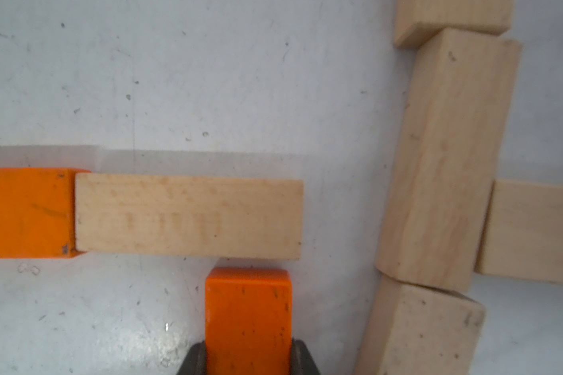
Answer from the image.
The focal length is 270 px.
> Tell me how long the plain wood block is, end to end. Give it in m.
approximately 0.076 m
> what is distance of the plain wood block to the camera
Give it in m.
approximately 0.089 m
